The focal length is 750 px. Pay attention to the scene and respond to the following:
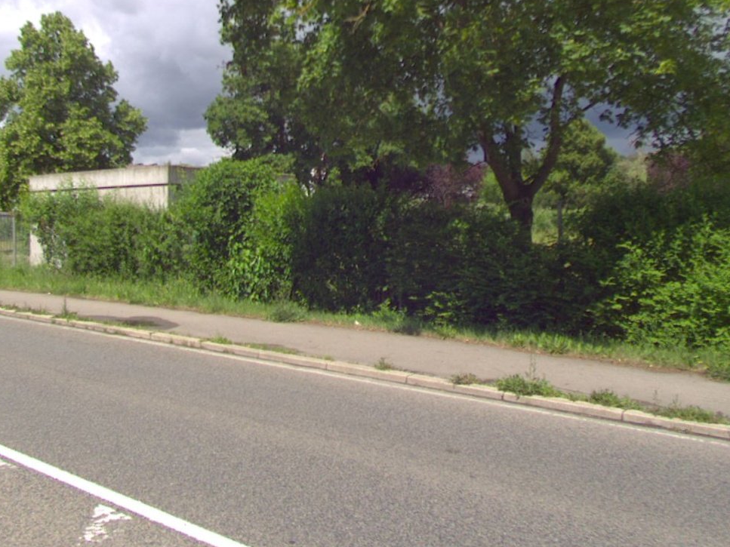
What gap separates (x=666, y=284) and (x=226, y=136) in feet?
108

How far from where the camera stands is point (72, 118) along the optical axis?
116ft

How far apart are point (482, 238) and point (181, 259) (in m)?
6.90

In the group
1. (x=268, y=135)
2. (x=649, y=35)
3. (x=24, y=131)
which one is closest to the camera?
(x=649, y=35)

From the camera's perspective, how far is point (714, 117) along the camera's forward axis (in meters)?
11.8

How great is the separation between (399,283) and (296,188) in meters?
3.11

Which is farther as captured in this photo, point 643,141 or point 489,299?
point 643,141

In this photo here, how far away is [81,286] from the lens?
15.0 m

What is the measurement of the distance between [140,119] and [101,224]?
76.2 ft

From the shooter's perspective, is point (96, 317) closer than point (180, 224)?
Yes

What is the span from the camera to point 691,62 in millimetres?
10705

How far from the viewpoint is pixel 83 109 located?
3707 centimetres

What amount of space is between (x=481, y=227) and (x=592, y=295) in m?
1.77

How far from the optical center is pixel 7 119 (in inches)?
1422

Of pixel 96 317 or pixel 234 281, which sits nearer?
pixel 96 317

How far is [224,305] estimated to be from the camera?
40.9 ft

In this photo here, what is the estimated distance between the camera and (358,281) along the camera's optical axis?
1255 centimetres

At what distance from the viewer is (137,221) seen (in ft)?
52.8

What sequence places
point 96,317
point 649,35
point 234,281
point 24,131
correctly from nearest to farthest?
point 649,35 → point 96,317 → point 234,281 → point 24,131

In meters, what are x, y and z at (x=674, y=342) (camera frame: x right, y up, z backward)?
(3.67, -0.78, -9.70)

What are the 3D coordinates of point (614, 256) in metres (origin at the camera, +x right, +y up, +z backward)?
(3.27, 0.23, -10.52)

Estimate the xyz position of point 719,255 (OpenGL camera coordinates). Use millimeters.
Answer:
(4265, 243, -9787)

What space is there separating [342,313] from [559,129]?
14.6 ft
